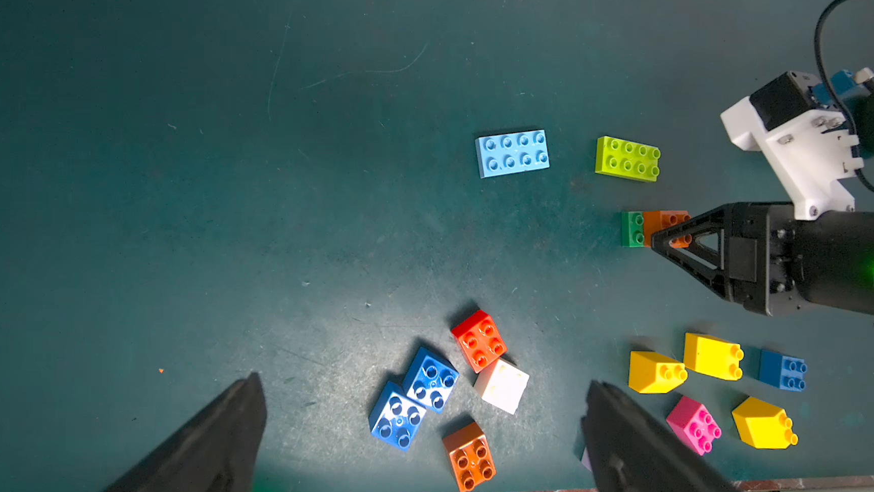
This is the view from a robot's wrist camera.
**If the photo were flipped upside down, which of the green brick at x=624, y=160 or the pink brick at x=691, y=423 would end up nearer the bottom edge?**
the green brick

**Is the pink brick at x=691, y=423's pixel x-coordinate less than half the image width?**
no

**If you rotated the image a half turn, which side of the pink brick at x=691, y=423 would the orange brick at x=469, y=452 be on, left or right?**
right

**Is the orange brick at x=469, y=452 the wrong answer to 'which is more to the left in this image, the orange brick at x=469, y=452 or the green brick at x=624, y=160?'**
no

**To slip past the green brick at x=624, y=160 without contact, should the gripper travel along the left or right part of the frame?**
left

